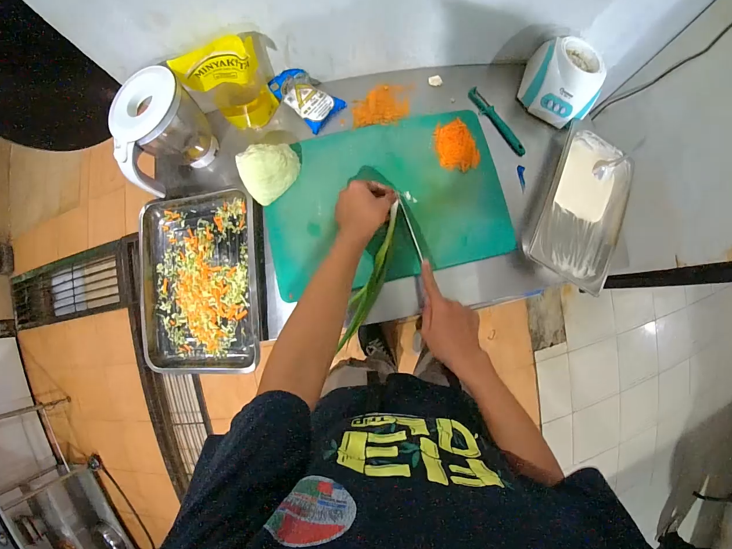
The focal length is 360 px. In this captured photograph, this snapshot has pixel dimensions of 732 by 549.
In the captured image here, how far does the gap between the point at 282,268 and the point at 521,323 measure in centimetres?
111.5

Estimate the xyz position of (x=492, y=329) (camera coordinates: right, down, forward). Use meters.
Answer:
(0.532, 0.233, 1.426)

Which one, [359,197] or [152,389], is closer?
[359,197]

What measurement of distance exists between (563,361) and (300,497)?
1494 mm

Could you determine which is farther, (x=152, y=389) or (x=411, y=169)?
(x=152, y=389)

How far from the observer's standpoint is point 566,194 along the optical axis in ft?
2.095

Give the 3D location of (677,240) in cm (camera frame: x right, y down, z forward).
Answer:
(87.5, -9.5, 71.0)

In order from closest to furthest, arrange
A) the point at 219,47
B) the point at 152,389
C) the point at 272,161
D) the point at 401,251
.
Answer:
1. the point at 219,47
2. the point at 272,161
3. the point at 401,251
4. the point at 152,389

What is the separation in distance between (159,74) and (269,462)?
55.9cm

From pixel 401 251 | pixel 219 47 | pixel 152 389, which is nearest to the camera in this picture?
pixel 219 47

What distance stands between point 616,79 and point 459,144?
0.553 meters

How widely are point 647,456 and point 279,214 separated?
2309 mm

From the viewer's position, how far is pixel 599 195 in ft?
2.051

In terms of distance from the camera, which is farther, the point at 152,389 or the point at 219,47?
the point at 152,389

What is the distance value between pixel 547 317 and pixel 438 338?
1.046 meters

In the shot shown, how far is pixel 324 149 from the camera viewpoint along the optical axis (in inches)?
25.49

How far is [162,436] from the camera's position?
4.528ft

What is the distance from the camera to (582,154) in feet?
2.042

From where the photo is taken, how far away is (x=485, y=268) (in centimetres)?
186.4

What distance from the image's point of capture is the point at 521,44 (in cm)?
57.9

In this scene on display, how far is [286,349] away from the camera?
0.381 meters

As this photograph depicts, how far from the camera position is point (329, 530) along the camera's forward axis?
0.672 ft

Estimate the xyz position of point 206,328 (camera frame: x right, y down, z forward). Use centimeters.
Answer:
(-30.6, 10.4, 63.5)
